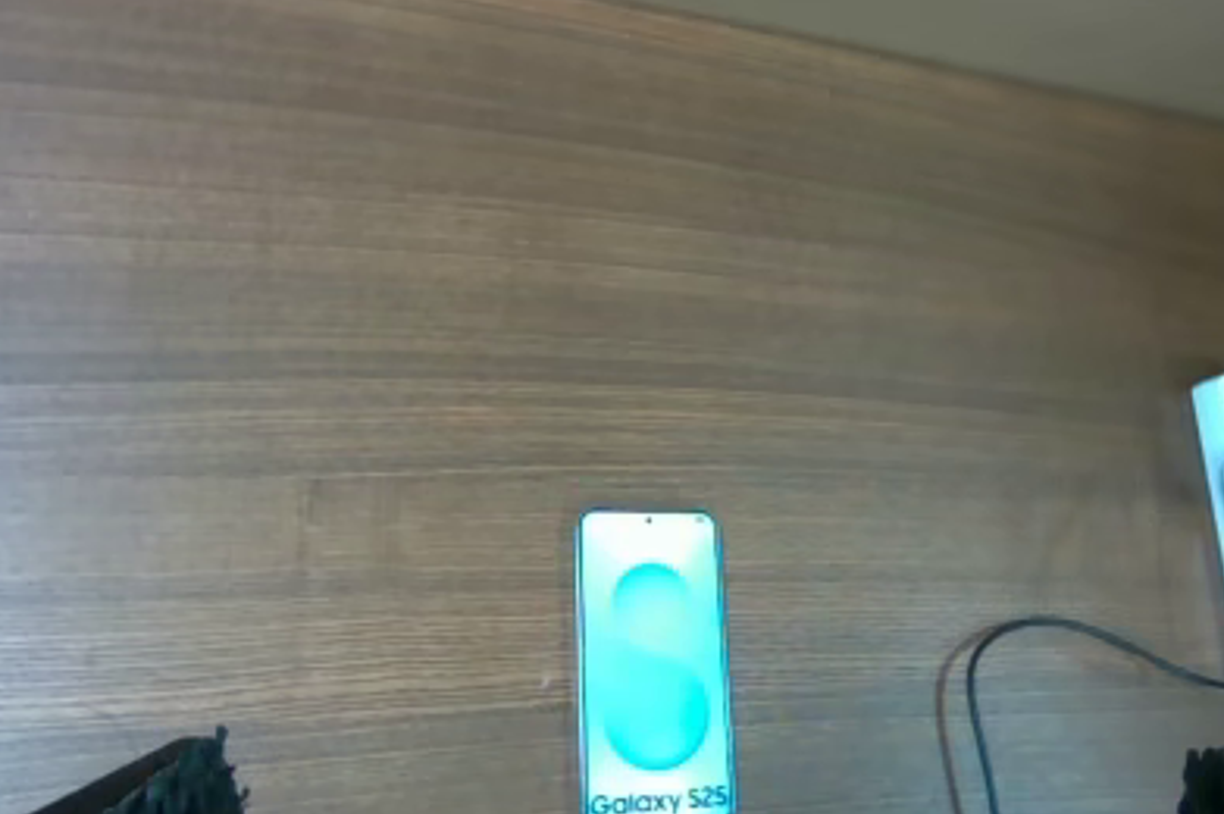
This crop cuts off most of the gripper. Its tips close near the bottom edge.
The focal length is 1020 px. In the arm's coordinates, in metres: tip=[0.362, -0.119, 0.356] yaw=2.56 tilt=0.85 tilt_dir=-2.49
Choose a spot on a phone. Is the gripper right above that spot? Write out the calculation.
Phone: pixel (655, 740)
Spot straight below the gripper: (408, 787)
Error right in the image ≈ 0.106 m
Error up in the image ≈ 0.023 m
Image right, in the arm's axes = (cos(yaw), sin(yaw)) = (cos(2.56), sin(2.56)) = (-0.836, 0.549)
Image up, in the arm's axes = (-sin(yaw), cos(yaw)) = (-0.549, -0.836)
Move = error right × image right + error up × image up = 0.106 × (-0.836, 0.549) + 0.023 × (-0.549, -0.836) = (-0.101, 0.039) m
Target = tip + move = (0.362, -0.119) + (-0.101, 0.039) = (0.261, -0.080) m
Length of the move = √((-0.101)² + 0.039²) = 0.108 m
Lined up (within 0.02 m)? 0.108 ≥ 0.02, so no
